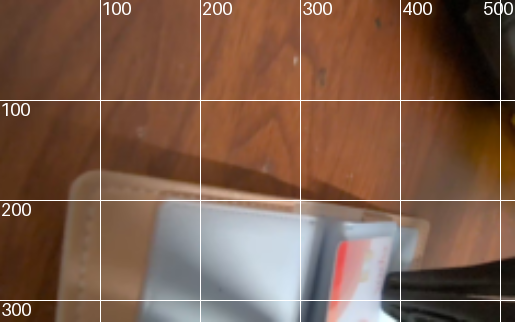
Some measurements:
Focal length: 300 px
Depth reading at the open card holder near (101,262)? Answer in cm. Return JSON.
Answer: {"result_cm": 7}
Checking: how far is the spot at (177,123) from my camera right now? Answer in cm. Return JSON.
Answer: {"result_cm": 8}
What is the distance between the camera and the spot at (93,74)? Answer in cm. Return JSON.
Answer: {"result_cm": 7}
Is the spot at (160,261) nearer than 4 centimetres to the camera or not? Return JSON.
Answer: {"result": false}
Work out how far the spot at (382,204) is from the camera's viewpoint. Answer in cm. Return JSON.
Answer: {"result_cm": 13}
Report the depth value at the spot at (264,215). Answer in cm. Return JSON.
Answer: {"result_cm": 10}
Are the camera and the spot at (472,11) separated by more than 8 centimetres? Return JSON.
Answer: {"result": true}
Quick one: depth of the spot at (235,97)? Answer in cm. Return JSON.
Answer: {"result_cm": 9}
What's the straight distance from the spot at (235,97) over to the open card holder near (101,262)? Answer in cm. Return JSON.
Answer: {"result_cm": 5}
